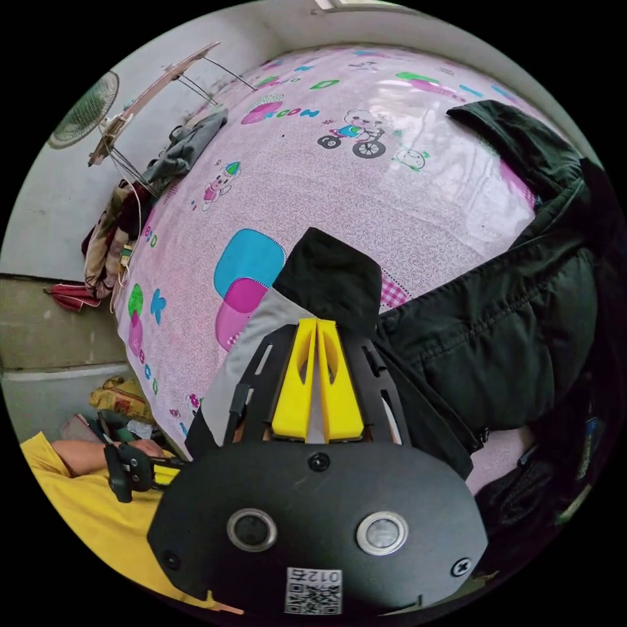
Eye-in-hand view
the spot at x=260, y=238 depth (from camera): 23.7 centimeters
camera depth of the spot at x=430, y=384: 14.4 centimeters
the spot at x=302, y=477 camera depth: 4.0 centimeters
